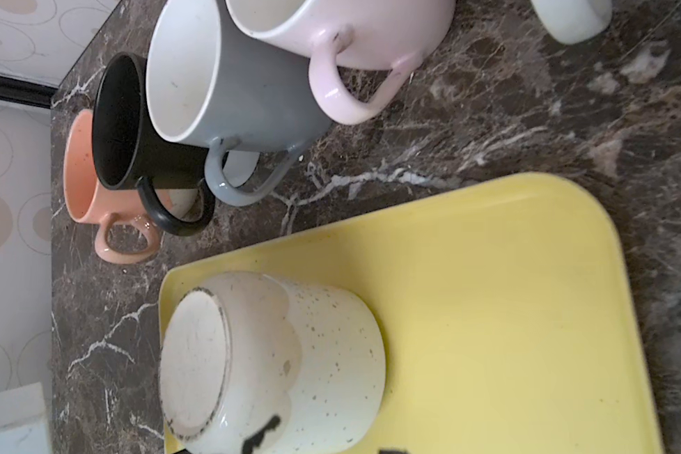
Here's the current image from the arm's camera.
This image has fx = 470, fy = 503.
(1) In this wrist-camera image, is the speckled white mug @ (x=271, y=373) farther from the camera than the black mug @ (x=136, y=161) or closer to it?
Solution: closer
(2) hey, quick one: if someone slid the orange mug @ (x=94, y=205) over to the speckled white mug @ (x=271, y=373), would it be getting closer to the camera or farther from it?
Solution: closer
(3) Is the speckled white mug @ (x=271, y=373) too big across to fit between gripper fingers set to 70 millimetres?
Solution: Yes
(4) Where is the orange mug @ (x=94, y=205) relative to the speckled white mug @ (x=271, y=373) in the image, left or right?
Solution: left
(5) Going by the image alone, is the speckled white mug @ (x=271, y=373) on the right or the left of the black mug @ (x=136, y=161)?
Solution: right
